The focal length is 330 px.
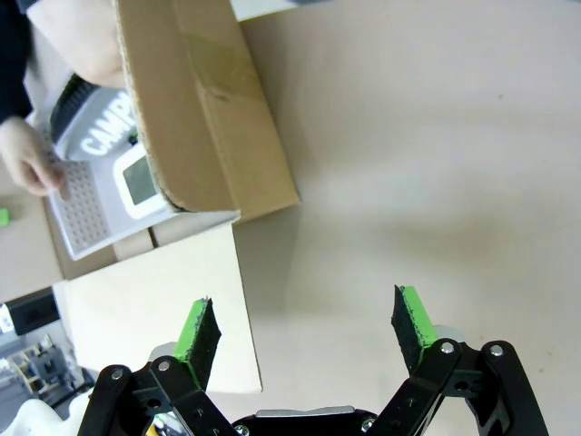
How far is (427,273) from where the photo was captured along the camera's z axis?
0.274 m

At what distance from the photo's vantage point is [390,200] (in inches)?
10.97

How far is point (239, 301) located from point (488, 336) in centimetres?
22.4

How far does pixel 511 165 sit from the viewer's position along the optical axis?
0.224 metres

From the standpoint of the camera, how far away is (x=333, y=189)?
0.301 metres

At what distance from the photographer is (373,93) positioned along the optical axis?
26.6 cm

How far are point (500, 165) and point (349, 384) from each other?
0.269 meters

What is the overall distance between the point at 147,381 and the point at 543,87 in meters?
0.313

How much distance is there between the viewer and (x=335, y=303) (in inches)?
12.72

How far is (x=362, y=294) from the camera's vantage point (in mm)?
307

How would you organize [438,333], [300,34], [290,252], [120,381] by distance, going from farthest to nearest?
[290,252] → [300,34] → [438,333] → [120,381]

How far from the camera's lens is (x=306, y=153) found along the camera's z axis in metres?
0.306

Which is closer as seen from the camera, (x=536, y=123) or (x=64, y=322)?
(x=536, y=123)

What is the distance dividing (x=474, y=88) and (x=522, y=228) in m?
0.121

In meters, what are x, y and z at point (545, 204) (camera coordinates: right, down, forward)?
(0.205, -0.014, 0.215)

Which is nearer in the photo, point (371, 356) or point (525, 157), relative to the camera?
point (525, 157)

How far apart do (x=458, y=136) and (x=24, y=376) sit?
14.669 feet

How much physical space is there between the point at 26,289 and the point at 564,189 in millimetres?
646

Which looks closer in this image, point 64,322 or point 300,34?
point 300,34

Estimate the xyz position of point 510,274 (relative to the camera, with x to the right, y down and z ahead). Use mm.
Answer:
(185, 45, 238)

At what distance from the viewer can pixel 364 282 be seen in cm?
30.4

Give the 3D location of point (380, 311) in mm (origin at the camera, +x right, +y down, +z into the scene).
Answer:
(84, 84, 302)

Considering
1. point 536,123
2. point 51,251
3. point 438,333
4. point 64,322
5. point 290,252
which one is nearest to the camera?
point 438,333
